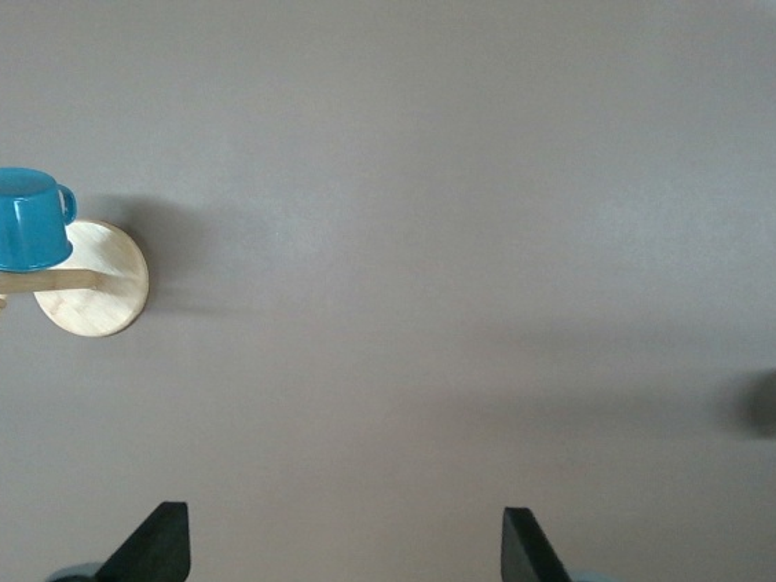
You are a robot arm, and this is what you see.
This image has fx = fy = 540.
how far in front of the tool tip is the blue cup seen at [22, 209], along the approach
About 288 mm along the axis.

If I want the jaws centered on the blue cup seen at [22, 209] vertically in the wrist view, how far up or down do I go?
A correction of 143 mm up.

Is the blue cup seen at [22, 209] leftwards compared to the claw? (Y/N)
Y

